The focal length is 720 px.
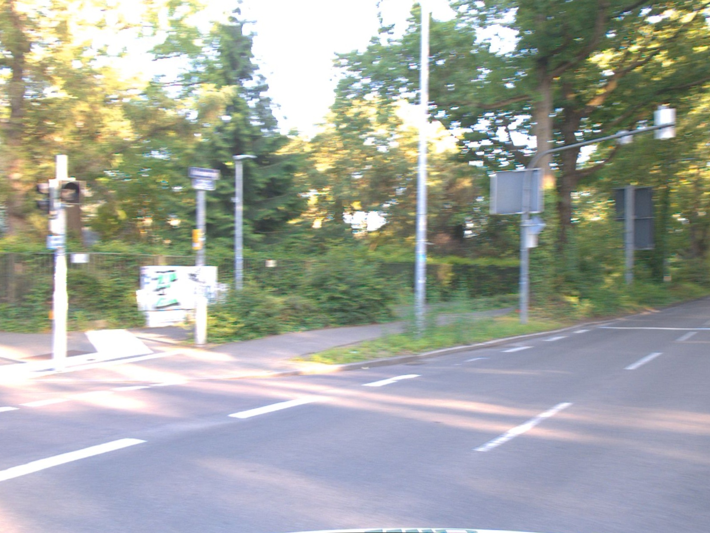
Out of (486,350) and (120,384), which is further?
(486,350)

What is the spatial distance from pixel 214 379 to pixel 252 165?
13.3 meters

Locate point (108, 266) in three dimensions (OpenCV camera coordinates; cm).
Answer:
(-611, -1, 1804)

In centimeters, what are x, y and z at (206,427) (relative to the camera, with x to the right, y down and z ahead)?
(-158, 162, 770)

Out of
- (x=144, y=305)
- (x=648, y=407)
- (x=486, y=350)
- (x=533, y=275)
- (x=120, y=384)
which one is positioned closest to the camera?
(x=648, y=407)

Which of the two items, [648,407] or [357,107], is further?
[357,107]

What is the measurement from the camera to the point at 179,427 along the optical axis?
7681 mm

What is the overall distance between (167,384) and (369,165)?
1289 inches

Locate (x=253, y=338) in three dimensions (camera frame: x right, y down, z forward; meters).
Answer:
(-2.23, 1.50, 15.79)

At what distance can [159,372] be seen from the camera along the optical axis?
12.3 meters

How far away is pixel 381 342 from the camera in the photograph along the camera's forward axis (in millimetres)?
16124

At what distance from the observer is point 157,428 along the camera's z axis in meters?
7.61

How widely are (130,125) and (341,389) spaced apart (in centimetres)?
1423

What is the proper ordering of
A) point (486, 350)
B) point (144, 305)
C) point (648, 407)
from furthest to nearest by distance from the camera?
point (144, 305), point (486, 350), point (648, 407)

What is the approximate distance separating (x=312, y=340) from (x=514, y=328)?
665 cm

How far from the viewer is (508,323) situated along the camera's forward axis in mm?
21490

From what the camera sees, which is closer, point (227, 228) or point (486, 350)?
point (486, 350)

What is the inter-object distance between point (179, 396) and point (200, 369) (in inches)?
117

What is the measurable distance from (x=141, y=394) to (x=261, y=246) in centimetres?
1516

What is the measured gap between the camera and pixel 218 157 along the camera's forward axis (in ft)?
83.2

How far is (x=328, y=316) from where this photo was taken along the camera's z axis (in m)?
18.6

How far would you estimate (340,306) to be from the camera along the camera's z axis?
1885 centimetres

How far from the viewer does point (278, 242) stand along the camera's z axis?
2624 cm
